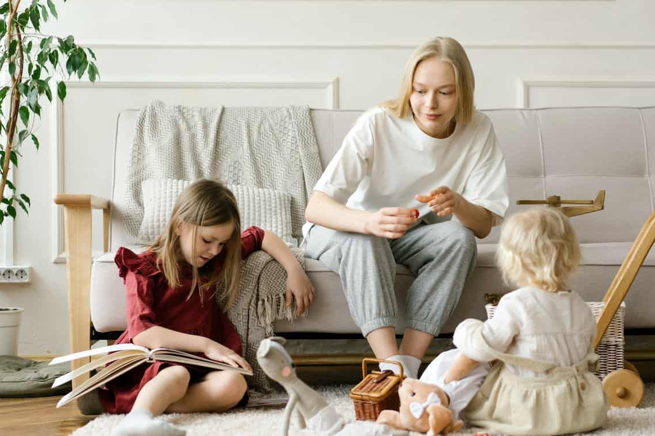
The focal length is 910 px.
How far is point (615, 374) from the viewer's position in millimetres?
2005

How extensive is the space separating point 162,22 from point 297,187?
2.85 feet

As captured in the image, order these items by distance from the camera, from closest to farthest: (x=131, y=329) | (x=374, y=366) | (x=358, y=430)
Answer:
(x=358, y=430) → (x=131, y=329) → (x=374, y=366)

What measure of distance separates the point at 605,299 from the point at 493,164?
430 millimetres

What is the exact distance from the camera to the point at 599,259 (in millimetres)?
2240

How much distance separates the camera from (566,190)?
2742 millimetres

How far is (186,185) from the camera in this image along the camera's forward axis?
8.38 ft

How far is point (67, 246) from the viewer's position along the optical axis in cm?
228

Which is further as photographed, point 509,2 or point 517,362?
point 509,2

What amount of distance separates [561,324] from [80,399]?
1058 millimetres

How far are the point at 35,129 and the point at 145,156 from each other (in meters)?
0.65

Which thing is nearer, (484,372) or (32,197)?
(484,372)

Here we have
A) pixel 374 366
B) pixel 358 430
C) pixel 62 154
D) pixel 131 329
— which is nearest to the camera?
pixel 358 430

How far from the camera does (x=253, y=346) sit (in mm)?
2148

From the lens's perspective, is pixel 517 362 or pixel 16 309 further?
pixel 16 309

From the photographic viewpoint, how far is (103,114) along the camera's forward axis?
10.2 feet

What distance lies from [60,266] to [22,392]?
800mm

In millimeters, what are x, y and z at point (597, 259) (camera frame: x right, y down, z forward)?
(674, 103, 2242)

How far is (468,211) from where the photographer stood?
2.09 m

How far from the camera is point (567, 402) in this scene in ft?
5.55

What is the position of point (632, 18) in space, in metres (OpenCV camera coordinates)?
(1.06, -0.69, 3.11)

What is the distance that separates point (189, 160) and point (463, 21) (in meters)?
1.10

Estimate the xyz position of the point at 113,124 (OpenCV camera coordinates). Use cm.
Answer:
(-72, -32, 311)
